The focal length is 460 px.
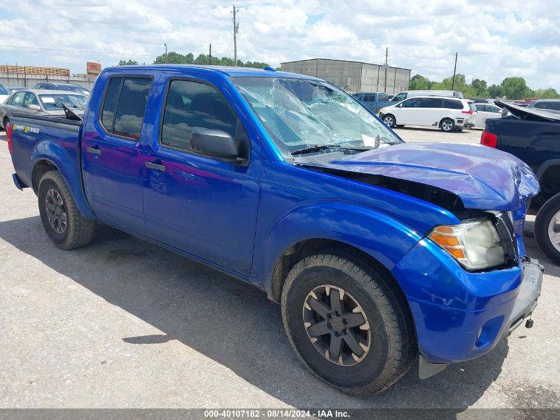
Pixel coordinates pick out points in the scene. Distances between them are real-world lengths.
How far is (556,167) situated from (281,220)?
379 cm

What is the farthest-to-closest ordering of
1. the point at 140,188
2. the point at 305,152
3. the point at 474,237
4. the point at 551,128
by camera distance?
the point at 551,128
the point at 140,188
the point at 305,152
the point at 474,237

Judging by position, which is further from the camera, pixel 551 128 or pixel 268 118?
pixel 551 128

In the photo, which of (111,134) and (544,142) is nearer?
(111,134)

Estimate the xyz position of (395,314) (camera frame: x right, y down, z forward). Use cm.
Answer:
(61, 56, 247)

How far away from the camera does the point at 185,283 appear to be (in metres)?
4.27

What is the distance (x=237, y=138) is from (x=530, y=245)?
4.45 metres

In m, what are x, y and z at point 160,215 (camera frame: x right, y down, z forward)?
(-0.95, 0.04, 3.70)

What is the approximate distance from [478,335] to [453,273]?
1.26ft

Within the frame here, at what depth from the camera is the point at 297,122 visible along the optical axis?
11.3 ft

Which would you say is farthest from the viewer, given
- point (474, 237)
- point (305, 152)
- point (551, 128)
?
point (551, 128)

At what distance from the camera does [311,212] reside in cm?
273

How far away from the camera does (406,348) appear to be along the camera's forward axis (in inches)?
98.1

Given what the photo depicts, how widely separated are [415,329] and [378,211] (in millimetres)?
649

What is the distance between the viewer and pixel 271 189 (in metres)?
2.95

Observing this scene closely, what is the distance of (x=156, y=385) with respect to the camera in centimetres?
283

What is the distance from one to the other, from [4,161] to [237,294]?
28.6 feet

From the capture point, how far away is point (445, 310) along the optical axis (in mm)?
2305

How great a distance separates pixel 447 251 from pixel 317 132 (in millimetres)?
1511

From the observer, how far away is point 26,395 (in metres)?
2.71

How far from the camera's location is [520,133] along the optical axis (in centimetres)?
525

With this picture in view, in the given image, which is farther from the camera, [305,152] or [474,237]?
[305,152]

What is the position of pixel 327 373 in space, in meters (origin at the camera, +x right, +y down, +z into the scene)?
(0.29, 0.99, 2.81)
